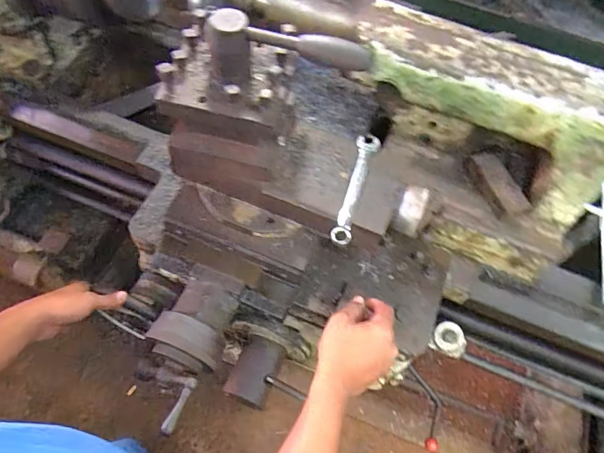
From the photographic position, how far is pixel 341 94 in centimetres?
79.3

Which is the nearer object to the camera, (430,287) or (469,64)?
(469,64)

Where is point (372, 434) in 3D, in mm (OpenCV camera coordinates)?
(222, 651, 1410)

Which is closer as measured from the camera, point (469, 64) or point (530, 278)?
point (469, 64)

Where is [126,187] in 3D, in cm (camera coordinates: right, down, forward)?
(-37.6, -8.3, 96.4)

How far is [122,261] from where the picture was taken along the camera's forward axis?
1205mm

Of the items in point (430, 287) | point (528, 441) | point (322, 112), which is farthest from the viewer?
point (528, 441)

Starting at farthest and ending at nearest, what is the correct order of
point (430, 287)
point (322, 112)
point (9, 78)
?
point (9, 78) → point (322, 112) → point (430, 287)

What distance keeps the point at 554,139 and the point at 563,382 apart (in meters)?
0.56

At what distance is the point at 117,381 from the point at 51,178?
67.5cm

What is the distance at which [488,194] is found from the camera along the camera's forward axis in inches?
27.51

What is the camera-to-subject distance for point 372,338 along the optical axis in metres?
0.52

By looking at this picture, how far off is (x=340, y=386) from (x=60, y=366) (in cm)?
118.7

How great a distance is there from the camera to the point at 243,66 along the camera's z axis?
52.7cm

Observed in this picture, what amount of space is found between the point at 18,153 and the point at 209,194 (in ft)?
2.08

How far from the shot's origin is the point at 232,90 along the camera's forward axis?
0.50 meters

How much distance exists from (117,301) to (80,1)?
0.50m

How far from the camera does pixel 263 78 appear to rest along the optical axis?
0.55 metres

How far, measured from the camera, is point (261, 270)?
65.9cm

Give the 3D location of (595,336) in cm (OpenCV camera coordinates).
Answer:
(45.6, 17.1, 70.1)

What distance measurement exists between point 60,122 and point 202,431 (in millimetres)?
993

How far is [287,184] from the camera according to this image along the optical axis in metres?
0.61

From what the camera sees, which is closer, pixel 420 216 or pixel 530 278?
pixel 420 216
